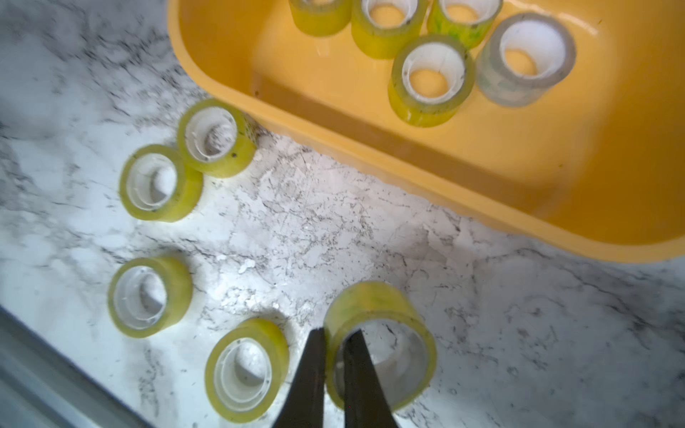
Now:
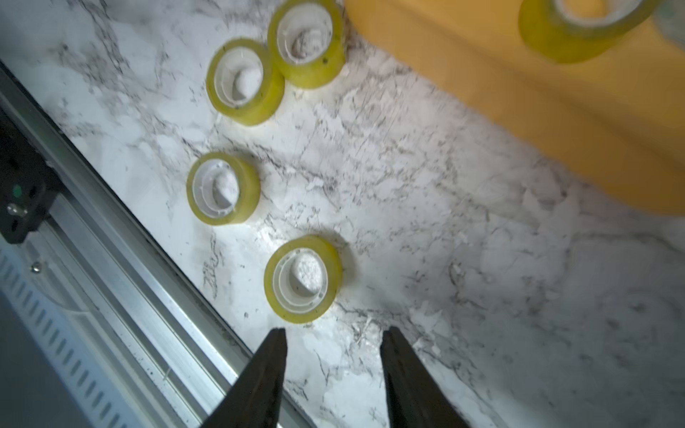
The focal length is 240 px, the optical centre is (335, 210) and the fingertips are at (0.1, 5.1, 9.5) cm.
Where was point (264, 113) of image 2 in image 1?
[185, 208]
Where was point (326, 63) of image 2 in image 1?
[235, 156]
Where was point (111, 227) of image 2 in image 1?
[21, 366]
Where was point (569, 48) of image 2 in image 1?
[426, 119]
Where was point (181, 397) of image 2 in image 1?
out of view
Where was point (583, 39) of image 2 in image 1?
[432, 113]
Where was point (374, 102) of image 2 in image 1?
[289, 179]
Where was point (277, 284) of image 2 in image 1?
[220, 383]
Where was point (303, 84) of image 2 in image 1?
[220, 174]
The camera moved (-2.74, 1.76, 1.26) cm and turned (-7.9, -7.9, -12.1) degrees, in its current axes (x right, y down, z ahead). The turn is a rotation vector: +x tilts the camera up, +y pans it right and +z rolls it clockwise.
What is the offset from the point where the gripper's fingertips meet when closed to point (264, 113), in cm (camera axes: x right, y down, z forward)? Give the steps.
Match in image 1: (185, 208)
Lens distortion: small, but non-square pixels can throw off triangulation
Estimated depth ≈ 16.2 cm
Right of the camera ≈ -4.8 cm
Down from the camera ≈ -6.0 cm
Offset = (right, down, depth) - fingertips = (-4.8, -6.0, 16.2) - (0.1, 5.1, 9.5) = (-4.9, -11.1, 6.7) cm
Would the fingertips close on that exact spot? no
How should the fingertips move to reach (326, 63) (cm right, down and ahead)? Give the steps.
Match in image 1: (235, 156)
Lens distortion: small, but non-square pixels can throw off triangulation
Estimated depth ≈ 14.4 cm
Right of the camera ≈ -0.5 cm
Down from the camera ≈ -8.2 cm
Offset = (right, down, depth) - fingertips = (-0.5, -8.2, 14.4) - (0.1, 5.1, 9.5) = (-0.6, -13.3, 4.9) cm
Would the fingertips close on that exact spot? no
